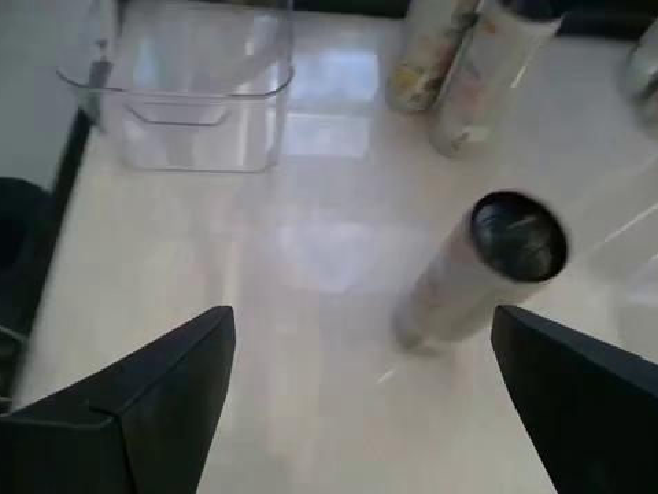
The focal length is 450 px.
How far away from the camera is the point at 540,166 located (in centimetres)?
46.1

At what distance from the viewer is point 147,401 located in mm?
64

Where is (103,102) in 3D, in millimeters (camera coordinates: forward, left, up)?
(318, 164, 105)

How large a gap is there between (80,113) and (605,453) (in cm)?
47.8

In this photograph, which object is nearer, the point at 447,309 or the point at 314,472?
the point at 447,309

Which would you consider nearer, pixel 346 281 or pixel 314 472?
pixel 314 472

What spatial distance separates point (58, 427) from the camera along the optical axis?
0.047 metres

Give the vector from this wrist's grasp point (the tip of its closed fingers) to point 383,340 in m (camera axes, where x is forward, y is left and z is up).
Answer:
(0.252, -0.034, -0.058)

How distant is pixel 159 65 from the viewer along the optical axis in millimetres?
458

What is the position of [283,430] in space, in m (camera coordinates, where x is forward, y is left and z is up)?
(0.322, 0.034, -0.134)

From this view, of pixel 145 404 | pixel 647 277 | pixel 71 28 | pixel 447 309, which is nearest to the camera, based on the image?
pixel 145 404

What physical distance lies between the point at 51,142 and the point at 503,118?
1.512 ft

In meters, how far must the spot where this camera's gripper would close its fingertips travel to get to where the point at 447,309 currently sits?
0.179

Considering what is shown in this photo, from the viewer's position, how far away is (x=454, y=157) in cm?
45.0

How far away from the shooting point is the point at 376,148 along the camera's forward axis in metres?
0.445

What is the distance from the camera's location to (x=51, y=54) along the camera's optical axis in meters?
0.458

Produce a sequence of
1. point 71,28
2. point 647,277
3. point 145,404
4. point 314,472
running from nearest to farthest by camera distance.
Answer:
point 145,404 < point 314,472 < point 647,277 < point 71,28

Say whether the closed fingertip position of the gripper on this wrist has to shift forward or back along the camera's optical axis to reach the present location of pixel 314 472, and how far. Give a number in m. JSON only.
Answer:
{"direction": "forward", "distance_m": 0.204}

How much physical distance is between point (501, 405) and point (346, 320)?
14.0cm

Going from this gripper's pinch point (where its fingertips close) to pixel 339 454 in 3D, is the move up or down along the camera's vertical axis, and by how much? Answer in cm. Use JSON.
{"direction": "down", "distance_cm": 13.2}

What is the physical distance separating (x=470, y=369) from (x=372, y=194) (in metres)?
0.179

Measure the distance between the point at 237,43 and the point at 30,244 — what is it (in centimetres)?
29.4

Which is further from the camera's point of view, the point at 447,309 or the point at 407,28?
the point at 407,28

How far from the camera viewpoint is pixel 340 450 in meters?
0.321

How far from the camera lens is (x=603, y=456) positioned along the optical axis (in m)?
0.070

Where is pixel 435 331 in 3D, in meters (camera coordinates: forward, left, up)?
(0.306, -0.074, -0.058)

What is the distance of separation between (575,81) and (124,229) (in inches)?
20.70
